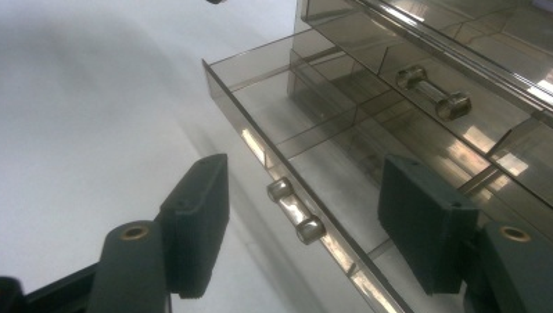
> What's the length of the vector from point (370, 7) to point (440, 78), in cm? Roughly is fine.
6
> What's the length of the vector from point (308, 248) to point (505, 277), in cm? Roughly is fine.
13
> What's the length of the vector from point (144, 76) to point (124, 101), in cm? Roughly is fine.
4
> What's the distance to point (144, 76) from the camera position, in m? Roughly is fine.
0.28
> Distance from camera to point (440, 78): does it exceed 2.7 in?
Yep
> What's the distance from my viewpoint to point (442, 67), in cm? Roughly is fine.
14
